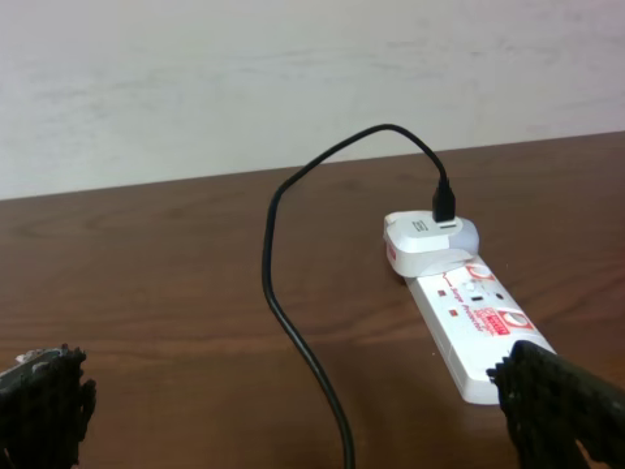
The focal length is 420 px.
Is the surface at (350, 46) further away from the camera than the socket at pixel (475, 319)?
yep

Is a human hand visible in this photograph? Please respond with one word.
No

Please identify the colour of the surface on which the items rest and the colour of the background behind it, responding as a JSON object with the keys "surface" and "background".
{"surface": "brown", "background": "white"}

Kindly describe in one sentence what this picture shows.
A black cable is plugged into a white adapter mounted on a white power strip, which lies on a brown, wood-like surface in front of a pale wall, with dark gripper fingers visible at the lower edges.

